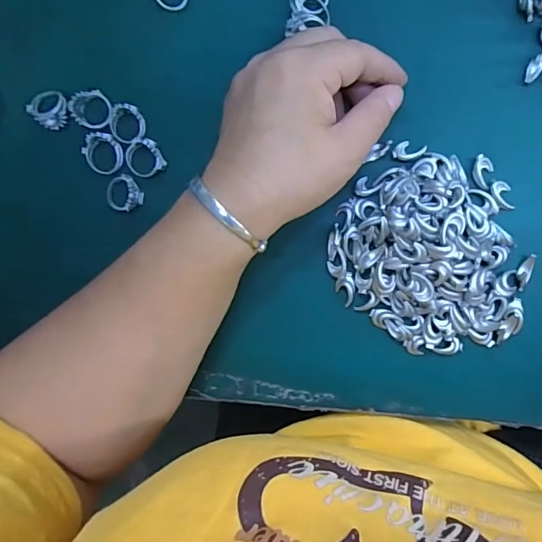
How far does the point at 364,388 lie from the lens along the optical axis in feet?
0.935

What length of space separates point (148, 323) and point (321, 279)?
0.103m

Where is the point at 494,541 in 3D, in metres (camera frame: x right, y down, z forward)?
(0.092, 0.111, 0.178)

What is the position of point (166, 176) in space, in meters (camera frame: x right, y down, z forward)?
(-0.062, -0.058, 0.302)

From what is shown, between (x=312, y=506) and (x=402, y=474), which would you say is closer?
(x=312, y=506)

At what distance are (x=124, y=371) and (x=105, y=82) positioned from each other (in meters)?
0.174

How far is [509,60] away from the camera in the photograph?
0.256 meters

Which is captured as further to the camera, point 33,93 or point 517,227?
point 33,93

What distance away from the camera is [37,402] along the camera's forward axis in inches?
9.82

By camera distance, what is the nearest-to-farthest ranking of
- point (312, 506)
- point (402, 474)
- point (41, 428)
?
point (312, 506)
point (402, 474)
point (41, 428)

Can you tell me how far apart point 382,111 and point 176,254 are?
0.127 m

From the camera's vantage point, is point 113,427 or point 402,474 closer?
point 402,474

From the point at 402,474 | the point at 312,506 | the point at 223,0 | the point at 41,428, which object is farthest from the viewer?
the point at 223,0

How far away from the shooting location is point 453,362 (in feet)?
0.890

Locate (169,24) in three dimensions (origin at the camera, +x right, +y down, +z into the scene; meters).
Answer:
(-0.057, -0.143, 0.288)

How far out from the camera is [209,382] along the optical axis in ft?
0.997

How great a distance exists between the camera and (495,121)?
0.259 metres

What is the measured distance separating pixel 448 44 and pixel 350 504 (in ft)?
0.822

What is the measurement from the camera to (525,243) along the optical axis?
0.850 feet

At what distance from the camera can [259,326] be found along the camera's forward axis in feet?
0.965

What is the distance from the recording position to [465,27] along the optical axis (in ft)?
0.861

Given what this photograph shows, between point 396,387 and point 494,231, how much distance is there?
111 millimetres

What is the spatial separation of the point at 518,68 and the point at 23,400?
32.0 cm
